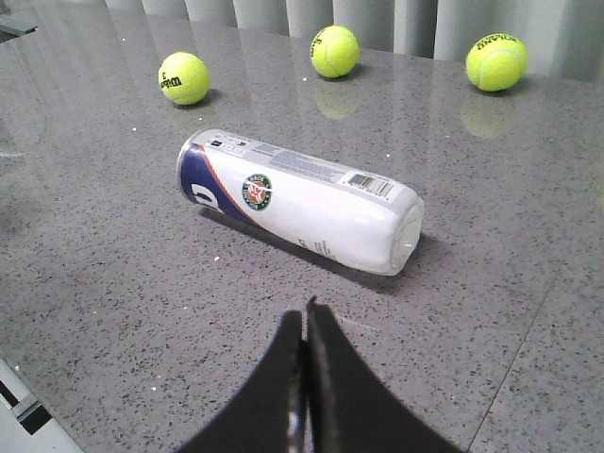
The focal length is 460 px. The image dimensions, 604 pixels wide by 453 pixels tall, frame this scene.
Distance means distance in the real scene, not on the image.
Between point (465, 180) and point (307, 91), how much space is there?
0.273m

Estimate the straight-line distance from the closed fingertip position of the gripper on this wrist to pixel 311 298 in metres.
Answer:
0.213

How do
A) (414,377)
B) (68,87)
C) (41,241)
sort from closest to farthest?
(414,377)
(41,241)
(68,87)

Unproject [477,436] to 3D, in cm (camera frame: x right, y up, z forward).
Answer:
(8.9, -11.5, 24.3)

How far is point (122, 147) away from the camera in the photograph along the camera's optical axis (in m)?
0.548

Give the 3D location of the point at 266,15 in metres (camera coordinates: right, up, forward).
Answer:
(-0.069, 0.354, 0.818)

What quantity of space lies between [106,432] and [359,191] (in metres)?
0.213

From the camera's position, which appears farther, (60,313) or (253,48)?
(253,48)

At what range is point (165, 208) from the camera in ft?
1.448

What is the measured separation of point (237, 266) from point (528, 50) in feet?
1.468

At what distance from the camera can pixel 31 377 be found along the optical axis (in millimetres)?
309

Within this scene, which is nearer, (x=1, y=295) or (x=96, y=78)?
(x=1, y=295)

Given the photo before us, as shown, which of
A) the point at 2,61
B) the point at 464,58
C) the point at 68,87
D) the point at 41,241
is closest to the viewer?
the point at 41,241

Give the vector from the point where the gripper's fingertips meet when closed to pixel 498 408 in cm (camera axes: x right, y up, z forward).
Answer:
(10.4, -7.2, 13.6)

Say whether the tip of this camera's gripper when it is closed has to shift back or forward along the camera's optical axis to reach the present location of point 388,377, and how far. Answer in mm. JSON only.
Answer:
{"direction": "forward", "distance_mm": 158}

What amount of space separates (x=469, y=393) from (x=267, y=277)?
0.160 meters

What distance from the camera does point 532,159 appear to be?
0.428 m

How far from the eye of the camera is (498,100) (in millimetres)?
520

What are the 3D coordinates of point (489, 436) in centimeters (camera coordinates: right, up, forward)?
(9.5, -11.4, 24.2)

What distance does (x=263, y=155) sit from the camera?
362mm

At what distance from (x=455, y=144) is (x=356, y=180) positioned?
18.8cm

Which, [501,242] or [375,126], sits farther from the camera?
[375,126]

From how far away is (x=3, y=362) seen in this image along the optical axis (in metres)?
0.325

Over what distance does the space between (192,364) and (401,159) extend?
10.80 inches

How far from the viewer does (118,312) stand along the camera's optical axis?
0.344m

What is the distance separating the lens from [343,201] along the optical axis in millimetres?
313

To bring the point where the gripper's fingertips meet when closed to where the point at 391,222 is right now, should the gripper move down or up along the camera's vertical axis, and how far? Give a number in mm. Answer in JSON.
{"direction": "up", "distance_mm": 28}
